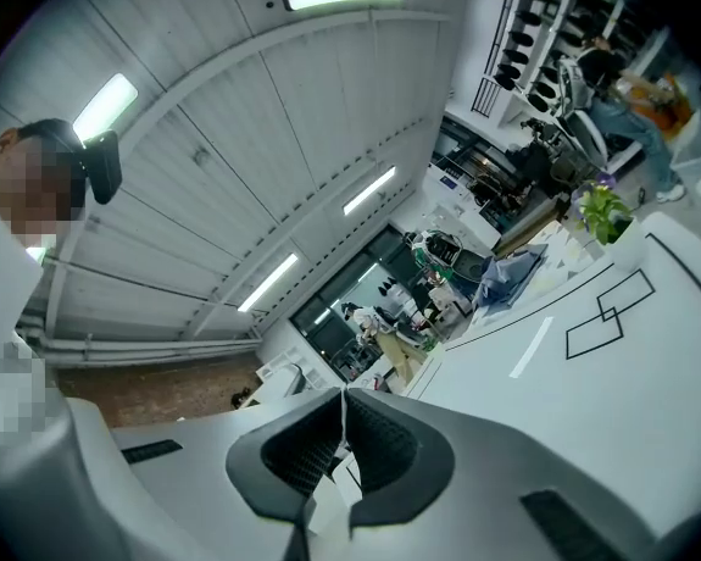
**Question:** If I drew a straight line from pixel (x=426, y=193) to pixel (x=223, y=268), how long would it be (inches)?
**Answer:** About 182.5 in apart.

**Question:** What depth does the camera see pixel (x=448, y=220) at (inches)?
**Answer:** 149.0 in.

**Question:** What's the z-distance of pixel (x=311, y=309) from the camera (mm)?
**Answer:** Looks like 4106 mm.

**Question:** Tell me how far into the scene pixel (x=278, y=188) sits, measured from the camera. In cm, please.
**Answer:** Depth: 205.3 cm.

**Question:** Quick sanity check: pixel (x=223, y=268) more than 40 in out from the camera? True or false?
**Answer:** true

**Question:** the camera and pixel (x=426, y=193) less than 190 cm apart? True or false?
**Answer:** false

